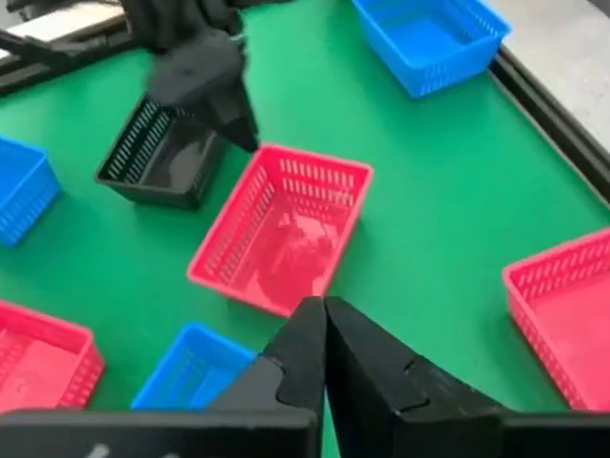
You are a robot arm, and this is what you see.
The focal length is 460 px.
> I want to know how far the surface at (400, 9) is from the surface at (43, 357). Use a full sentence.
The distance separating the surface at (400, 9) and the surface at (43, 357) is roughly 55.4 cm.
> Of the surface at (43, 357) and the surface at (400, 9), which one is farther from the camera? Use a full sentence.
Comparing how far the surface at (400, 9) and the surface at (43, 357) are from the camera, the farther is the surface at (400, 9).
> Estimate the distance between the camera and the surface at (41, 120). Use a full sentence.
From the lens, the surface at (41, 120) is about 60.5 cm away.
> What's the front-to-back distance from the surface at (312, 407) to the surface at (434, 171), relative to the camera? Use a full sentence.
The offset in depth of the surface at (434, 171) relative to the surface at (312, 407) is 41.1 cm.
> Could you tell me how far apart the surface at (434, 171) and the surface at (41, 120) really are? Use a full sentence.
The Euclidean distance from the surface at (434, 171) to the surface at (41, 120) measures 51.2 cm.
